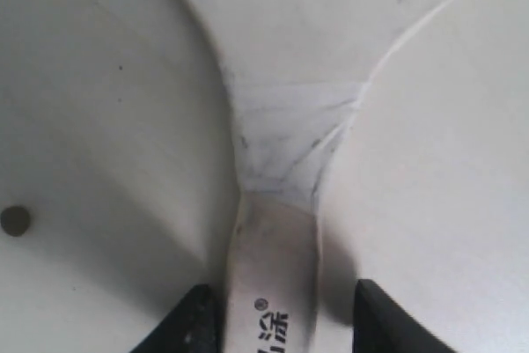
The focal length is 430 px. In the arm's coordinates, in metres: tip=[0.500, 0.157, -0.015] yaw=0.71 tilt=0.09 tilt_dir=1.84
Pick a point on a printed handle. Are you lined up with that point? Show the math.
Printed handle: pixel (274, 299)
Going straight down, the gripper lands at: (281, 315)
Gap right in the image: about -0.003 m
Gap up in the image: about 0.008 m
Image right, in the arm's axes = (cos(yaw), sin(yaw)) = (cos(0.71), sin(0.71)) = (0.758, 0.652)
Image up, in the arm's axes = (-sin(yaw), cos(yaw)) = (-0.652, 0.758)
Move = gap right * image right + gap up * image up = -0.003 * (0.758, 0.652) + 0.008 * (-0.652, 0.758) = (-0.007, 0.004) m
New position = tip + move = (0.500, 0.157) + (-0.007, 0.004) = (0.493, 0.161) m
Length of the move = sqrt((-0.007)^2 + 0.004^2) = 0.008 m
Lined up (within 0.02 m)? 0.008 < 0.02, so yes
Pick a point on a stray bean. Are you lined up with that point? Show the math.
Stray bean: pixel (15, 221)
Going straight down, the gripper lands at: (281, 315)
Gap right in the image: about -0.069 m
Gap up in the image: about 0.025 m
Image right, in the arm's axes = (cos(yaw), sin(yaw)) = (cos(0.71), sin(0.71)) = (0.758, 0.652)
Image up, in the arm's axes = (-sin(yaw), cos(yaw)) = (-0.652, 0.758)
Move = gap right * image right + gap up * image up = -0.069 * (0.758, 0.652) + 0.025 * (-0.652, 0.758) = (-0.069, -0.026) m
New position = tip + move = (0.500, 0.157) + (-0.069, -0.026) = (0.431, 0.131) m
Length of the move = sqrt((-0.069)^2 + (-0.026)^2) = 0.074 m
Lined up (within 0.02 m)? 0.074 >= 0.02, so no
